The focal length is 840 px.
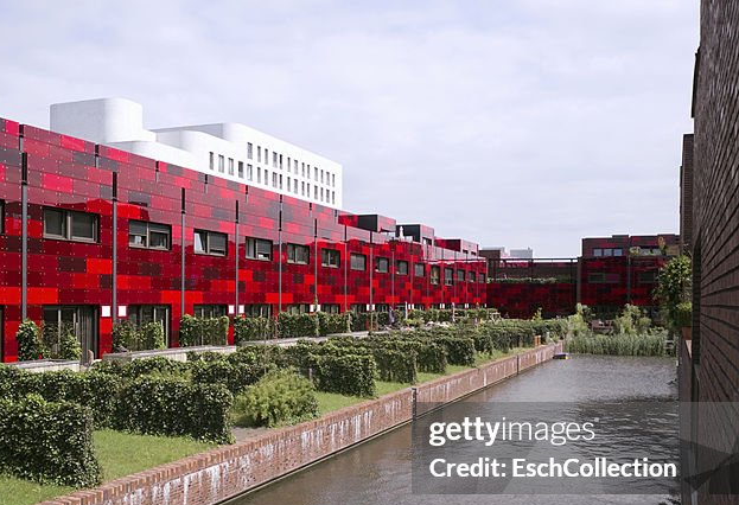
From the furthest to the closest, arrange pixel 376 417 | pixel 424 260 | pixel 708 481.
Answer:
pixel 424 260
pixel 376 417
pixel 708 481

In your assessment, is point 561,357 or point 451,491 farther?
point 561,357

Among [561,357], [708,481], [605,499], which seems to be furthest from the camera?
[561,357]

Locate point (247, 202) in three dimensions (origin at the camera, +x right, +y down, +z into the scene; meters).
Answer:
(-6.04, -2.47, 41.38)

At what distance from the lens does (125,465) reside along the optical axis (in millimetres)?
13171

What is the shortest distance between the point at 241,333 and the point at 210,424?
22.5 meters

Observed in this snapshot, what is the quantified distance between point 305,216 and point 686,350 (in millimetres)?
28647

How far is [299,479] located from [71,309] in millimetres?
14701

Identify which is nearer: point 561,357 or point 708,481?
point 708,481

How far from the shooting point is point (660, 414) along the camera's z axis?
27702 millimetres

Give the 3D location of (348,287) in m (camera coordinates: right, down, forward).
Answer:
(-1.47, 2.35, 56.23)

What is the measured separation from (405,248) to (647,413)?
41.7 metres

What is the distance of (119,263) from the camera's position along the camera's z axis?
100 ft

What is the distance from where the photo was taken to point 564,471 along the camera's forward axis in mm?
18682

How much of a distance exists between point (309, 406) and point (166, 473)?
657 cm

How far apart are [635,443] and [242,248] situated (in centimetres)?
2348

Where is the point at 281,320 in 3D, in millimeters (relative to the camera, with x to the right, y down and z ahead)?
(-4577, 3549, 43436)

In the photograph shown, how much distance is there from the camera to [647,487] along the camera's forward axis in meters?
17.2

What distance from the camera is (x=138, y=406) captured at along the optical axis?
1625 centimetres

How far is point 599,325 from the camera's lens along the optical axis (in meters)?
74.3

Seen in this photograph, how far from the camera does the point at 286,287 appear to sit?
46.2 meters

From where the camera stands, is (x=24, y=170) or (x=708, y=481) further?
(x=24, y=170)

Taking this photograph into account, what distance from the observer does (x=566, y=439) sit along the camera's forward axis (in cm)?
2290
